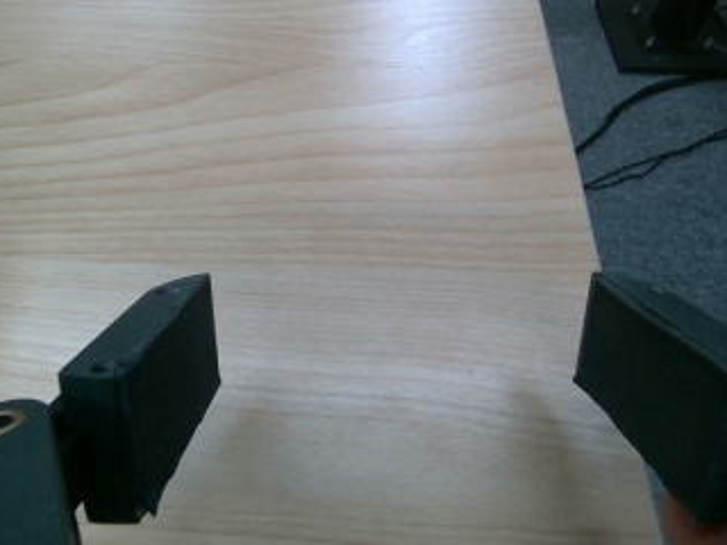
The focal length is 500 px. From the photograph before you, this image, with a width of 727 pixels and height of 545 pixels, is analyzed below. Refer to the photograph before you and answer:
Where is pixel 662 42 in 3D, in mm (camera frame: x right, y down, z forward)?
(803, -620, 1326)

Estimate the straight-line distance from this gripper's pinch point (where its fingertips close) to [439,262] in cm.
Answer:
2.6

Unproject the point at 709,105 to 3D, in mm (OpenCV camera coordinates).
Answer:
(850, -410, 1212)

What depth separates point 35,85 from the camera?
174 mm

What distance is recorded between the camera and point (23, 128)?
0.162 m

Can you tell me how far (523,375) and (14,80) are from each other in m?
0.197

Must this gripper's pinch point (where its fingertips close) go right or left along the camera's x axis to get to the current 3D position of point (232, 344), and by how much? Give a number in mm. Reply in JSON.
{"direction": "left", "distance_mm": 40}

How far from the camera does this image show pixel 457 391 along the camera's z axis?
11.5 cm

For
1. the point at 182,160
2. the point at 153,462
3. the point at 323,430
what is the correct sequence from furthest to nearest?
1. the point at 182,160
2. the point at 323,430
3. the point at 153,462

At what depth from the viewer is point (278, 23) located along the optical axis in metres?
0.191

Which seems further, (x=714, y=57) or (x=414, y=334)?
(x=714, y=57)

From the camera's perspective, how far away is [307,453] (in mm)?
108

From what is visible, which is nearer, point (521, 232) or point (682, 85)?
point (521, 232)

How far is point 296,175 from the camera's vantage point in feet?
0.493

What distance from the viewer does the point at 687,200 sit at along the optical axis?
1.056 metres

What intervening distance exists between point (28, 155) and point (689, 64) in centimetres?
155.3

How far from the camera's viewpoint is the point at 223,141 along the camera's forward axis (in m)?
0.158

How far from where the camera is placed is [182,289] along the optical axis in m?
0.080

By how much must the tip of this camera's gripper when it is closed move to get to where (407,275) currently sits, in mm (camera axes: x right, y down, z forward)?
(4, -6, 19)

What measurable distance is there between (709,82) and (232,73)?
1.481 meters

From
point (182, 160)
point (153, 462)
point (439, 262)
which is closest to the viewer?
point (153, 462)

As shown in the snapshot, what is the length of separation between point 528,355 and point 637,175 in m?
1.152

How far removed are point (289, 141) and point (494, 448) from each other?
108 mm

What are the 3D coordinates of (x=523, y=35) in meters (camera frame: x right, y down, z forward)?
(0.060, -0.089, 0.185)

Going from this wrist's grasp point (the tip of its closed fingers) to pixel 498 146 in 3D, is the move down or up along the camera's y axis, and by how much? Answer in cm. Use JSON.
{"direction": "up", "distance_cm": 4.6}

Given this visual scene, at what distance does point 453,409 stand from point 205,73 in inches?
5.63

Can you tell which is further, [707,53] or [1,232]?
[707,53]
